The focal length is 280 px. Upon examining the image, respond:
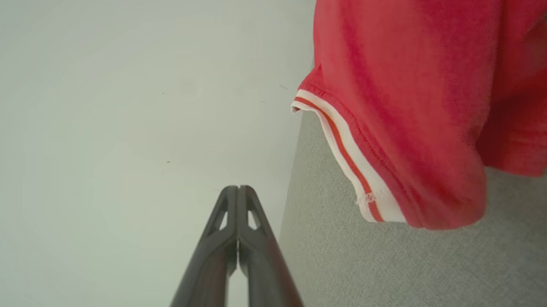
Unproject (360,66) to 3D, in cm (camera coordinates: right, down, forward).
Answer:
(3.7, -3.7, 12.4)

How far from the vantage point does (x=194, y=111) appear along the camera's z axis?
0.55 metres

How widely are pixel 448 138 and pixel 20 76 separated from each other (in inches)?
25.32

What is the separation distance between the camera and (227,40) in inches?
19.72

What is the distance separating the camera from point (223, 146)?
60.6 centimetres

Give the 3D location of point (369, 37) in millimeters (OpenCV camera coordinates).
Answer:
(38, -46, 115)

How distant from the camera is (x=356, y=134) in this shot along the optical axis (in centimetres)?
14.0

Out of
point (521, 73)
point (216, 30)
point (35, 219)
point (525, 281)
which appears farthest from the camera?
point (35, 219)

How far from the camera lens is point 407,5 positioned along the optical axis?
0.307ft

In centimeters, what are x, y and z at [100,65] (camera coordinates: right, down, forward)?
(-31.4, -16.2, 47.8)

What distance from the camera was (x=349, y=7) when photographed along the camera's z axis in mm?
125

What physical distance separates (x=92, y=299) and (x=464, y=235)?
100.9 centimetres

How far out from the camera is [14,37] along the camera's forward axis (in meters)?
0.43

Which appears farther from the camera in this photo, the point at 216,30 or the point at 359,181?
the point at 216,30

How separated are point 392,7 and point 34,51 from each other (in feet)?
1.93

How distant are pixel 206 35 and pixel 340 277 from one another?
440 mm

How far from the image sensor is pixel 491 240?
0.13 meters

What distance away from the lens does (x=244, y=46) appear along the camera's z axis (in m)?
0.51

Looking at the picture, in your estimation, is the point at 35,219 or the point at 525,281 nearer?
the point at 525,281

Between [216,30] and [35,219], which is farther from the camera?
[35,219]

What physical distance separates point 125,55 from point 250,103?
0.25 m

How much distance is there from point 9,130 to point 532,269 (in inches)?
29.09

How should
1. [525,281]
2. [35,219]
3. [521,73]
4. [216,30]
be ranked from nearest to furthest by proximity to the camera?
[521,73], [525,281], [216,30], [35,219]
